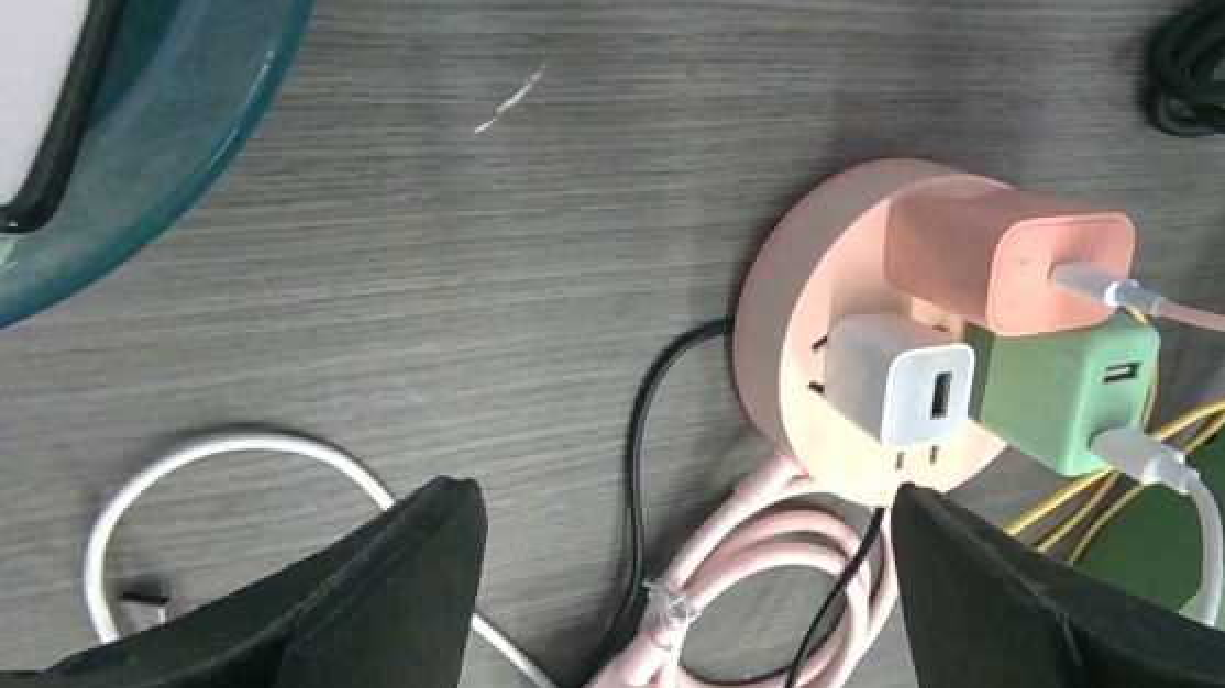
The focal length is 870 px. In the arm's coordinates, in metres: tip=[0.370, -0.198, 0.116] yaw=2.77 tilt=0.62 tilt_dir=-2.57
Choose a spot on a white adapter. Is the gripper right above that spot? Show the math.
White adapter: pixel (896, 372)
Spot straight below the gripper: (548, 328)
Offset right in the image ≈ 0.068 m
Offset up in the image ≈ 0.000 m
Image right, in the arm's axes = (cos(yaw), sin(yaw)) = (cos(2.77), sin(2.77)) = (-0.932, 0.363)
Image up, in the arm's axes = (-sin(yaw), cos(yaw)) = (-0.363, -0.932)
Move = offset right × image right + offset up × image up = 0.068 × (-0.932, 0.363) + 0.000 × (-0.363, -0.932) = (-0.063, 0.025) m
Target = tip + move = (0.370, -0.198) + (-0.063, 0.025) = (0.307, -0.173) m
Length of the move = √((-0.063)² + 0.025²) = 0.068 m
Lined up (within 0.02 m)? 0.068 ≥ 0.02, so no
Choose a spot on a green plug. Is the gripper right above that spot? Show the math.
Green plug: pixel (1047, 390)
Spot straight below the gripper: (548, 328)
Offset right in the image ≈ 0.109 m
Offset up in the image ≈ -0.008 m
Image right, in the arm's axes = (cos(yaw), sin(yaw)) = (cos(2.77), sin(2.77)) = (-0.932, 0.363)
Image up, in the arm's axes = (-sin(yaw), cos(yaw)) = (-0.363, -0.932)
Move = offset right × image right + offset up × image up = 0.109 × (-0.932, 0.363) + (-0.008) × (-0.363, -0.932) = (-0.099, 0.047) m
Target = tip + move = (0.370, -0.198) + (-0.099, 0.047) = (0.271, -0.151) m
Length of the move = √((-0.099)² + 0.047²) = 0.110 m
Lined up (within 0.02 m)? 0.110 ≥ 0.02, so no
